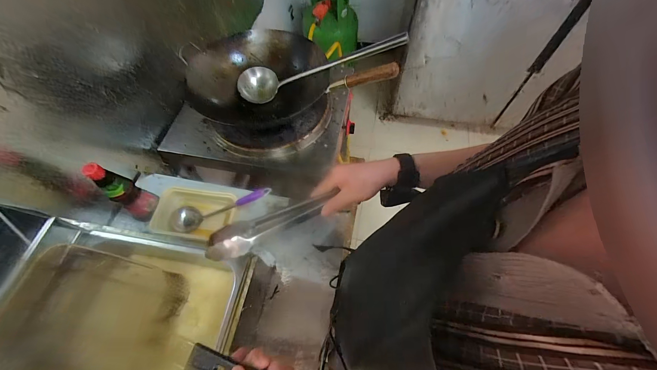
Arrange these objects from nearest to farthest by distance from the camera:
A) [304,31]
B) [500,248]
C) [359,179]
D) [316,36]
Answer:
[500,248] < [359,179] < [316,36] < [304,31]

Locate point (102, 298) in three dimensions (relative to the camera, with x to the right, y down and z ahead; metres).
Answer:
(-0.419, 0.211, 0.515)

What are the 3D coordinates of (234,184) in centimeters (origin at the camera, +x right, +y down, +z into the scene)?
(-30.1, -0.2, 88.5)

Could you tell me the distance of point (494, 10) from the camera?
1.212 metres

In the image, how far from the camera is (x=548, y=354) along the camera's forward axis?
0.489 ft

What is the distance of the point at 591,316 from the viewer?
0.137m

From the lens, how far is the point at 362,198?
0.465m

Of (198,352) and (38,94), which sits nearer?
(198,352)

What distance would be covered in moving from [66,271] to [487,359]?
2.102 ft

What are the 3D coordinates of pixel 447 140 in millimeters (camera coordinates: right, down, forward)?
(840, -312, 1960)

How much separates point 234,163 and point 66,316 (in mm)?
483

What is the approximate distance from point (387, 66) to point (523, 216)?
1.801 feet

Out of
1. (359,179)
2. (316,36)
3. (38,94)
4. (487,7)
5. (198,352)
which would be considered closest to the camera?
(198,352)

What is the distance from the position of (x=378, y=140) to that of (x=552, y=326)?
73.97 inches

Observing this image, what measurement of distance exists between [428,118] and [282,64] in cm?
132.7

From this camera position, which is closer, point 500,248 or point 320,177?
point 500,248

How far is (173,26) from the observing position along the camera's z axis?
0.864 m

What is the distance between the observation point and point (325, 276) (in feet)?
2.244

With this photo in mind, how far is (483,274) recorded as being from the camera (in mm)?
196

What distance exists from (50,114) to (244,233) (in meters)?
0.476

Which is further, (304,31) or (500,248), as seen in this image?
(304,31)

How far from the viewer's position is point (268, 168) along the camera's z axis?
820mm

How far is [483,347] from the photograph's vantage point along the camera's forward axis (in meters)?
0.183
